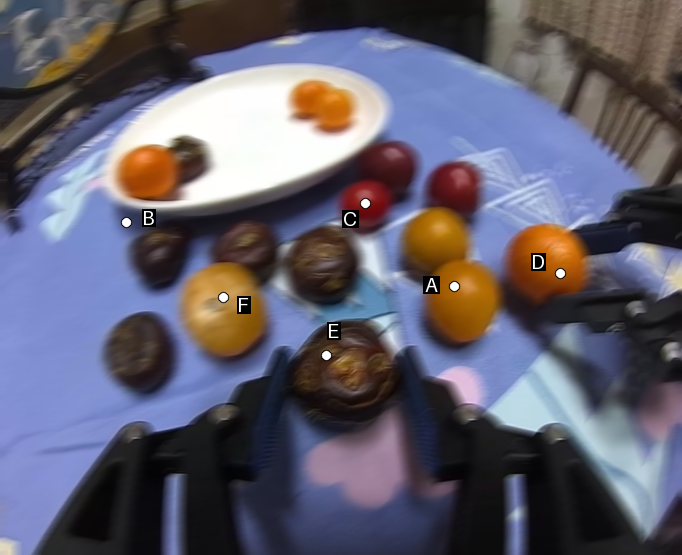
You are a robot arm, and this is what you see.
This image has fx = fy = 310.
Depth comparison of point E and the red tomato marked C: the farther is the red tomato marked C.
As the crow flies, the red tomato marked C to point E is 96 mm.
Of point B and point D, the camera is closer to point D.
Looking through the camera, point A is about 124 mm away.
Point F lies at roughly 125 mm from the camera.
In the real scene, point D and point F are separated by 153 mm, point to point.
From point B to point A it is 239 mm.
